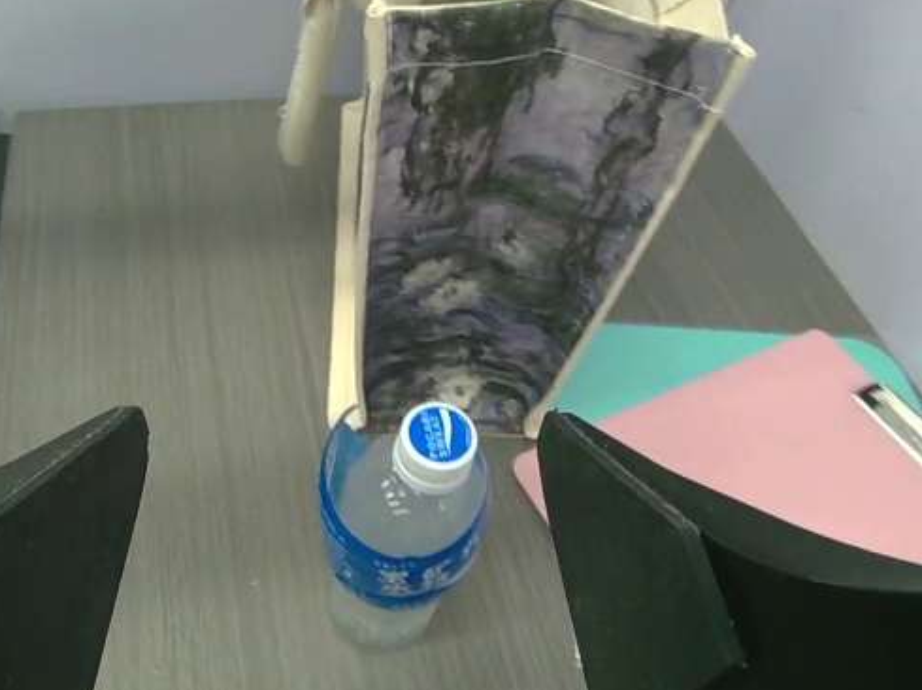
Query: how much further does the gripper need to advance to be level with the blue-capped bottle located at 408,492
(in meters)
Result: 0.058 m.
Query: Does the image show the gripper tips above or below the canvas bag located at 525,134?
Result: Below.
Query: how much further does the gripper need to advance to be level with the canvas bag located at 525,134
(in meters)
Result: 0.212 m.
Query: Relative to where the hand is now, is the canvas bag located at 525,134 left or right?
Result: Right.
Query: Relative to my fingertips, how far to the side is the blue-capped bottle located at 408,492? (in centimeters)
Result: Right: 2.4 cm.
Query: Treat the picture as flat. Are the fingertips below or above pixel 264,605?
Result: Above.
